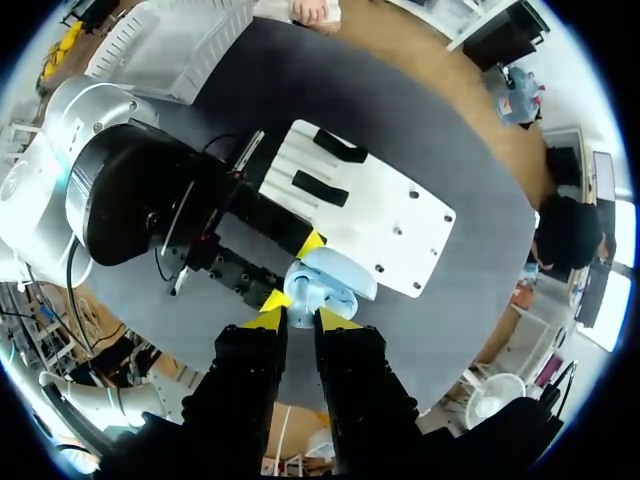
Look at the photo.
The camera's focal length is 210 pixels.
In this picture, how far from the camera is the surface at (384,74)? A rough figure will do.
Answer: 26 cm
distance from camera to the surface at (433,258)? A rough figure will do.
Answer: 30 cm
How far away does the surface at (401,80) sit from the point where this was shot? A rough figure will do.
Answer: 27 cm
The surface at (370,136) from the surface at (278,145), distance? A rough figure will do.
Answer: 13 cm
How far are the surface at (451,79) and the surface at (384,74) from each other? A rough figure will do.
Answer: 17 cm
